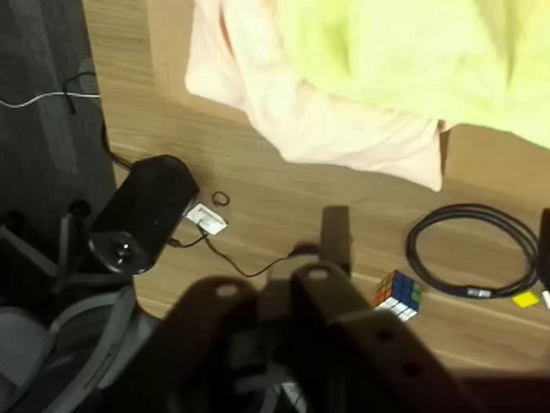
Q1. Judging by the photo, is the puzzle cube at <397, 293> more to the left or more to the right than the black speaker at <146, 213>?
A1. Right

Q2. Compared with 30 cm, is the black speaker at <146, 213> wider? Write 1 for yes and 0 for no.
A2. 0

Q3. Toward the black speaker at <146, 213>: does the peach cloth at <307, 119> go closer to the camera or farther from the camera?
A3. Farther

